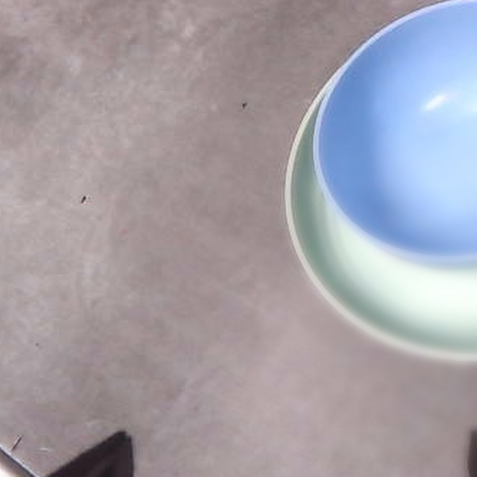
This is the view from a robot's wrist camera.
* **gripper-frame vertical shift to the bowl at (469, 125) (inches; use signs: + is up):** 1.2
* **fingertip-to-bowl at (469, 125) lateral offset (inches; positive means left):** -3.7
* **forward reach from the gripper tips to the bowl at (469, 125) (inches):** 10.5
